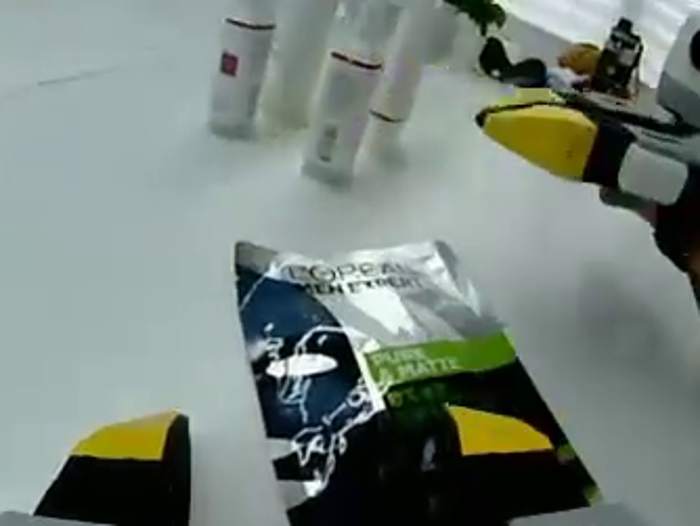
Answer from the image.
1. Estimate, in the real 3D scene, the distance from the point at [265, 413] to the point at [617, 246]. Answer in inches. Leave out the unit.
14.2
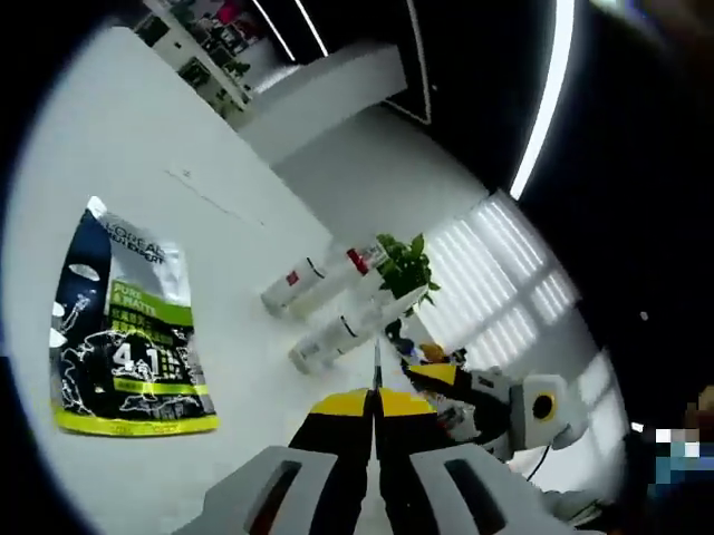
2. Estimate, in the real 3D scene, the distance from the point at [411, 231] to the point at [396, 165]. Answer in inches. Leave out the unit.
38.3
